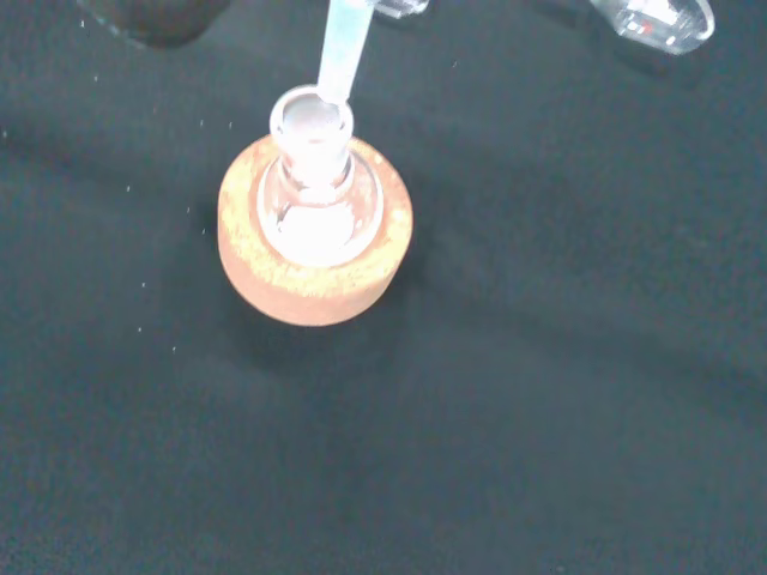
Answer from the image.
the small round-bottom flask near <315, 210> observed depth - 0.280 metres
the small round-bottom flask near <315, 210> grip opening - 0.078 metres
